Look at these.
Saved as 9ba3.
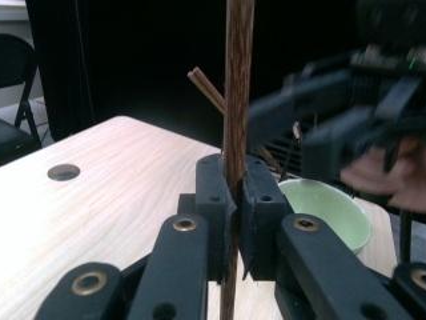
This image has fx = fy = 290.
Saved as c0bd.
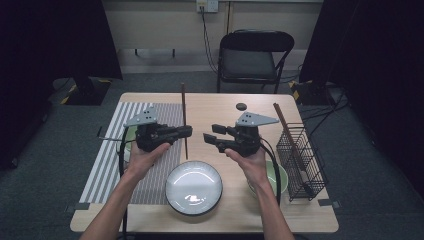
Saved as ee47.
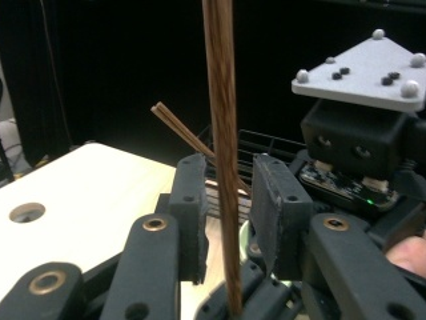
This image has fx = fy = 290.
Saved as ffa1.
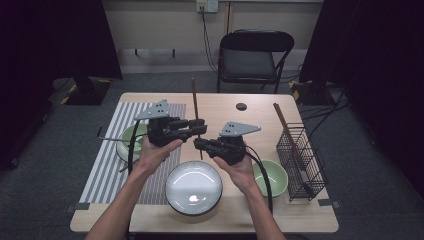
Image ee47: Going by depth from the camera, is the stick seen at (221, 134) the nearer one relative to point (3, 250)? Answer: yes
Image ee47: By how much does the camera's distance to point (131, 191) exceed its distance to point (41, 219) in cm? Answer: around 9.6 centimetres
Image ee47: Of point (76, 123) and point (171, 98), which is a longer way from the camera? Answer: point (76, 123)
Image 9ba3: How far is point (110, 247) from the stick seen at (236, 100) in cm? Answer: around 33.9 centimetres
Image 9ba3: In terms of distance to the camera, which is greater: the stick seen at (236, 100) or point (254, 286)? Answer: point (254, 286)
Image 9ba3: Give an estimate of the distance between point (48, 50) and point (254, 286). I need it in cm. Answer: around 138.9 centimetres
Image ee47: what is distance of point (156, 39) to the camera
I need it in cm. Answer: around 114.6 centimetres
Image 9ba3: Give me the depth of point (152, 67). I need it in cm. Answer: around 130.8 centimetres
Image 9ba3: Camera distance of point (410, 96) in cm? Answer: around 14.8 centimetres
